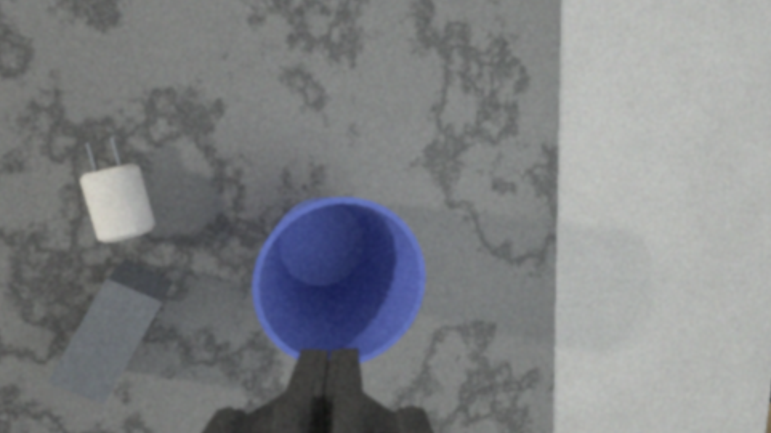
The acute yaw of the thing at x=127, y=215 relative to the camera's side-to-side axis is 77 degrees.
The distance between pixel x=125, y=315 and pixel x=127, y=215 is 0.053 meters.
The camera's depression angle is 73 degrees.
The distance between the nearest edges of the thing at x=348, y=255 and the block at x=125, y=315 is 0.057 meters.
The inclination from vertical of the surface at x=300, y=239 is 90 degrees.
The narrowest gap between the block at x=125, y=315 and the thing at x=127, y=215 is 0.016 meters.
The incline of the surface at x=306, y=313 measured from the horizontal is 81 degrees.
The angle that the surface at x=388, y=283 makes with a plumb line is 8 degrees.
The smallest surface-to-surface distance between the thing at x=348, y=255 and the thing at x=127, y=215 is 0.067 meters.
